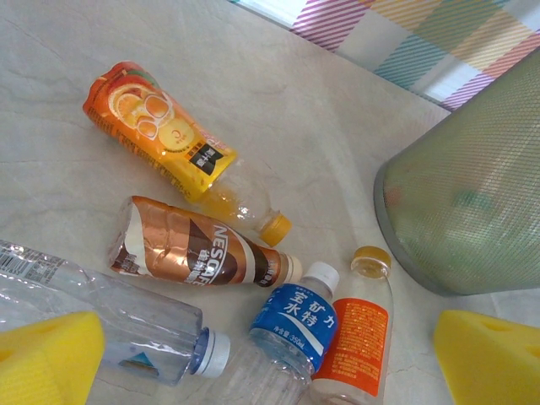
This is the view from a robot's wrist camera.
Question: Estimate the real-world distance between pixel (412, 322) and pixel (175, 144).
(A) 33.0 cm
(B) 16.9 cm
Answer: A

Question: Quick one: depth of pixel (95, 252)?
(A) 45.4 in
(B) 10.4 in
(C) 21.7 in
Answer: B

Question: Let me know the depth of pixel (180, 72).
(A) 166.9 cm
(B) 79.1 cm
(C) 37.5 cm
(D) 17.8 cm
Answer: C

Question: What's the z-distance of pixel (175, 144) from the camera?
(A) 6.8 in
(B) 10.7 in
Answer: B

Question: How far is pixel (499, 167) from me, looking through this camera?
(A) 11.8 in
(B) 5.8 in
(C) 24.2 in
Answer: A

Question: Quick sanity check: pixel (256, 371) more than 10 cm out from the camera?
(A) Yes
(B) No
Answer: A

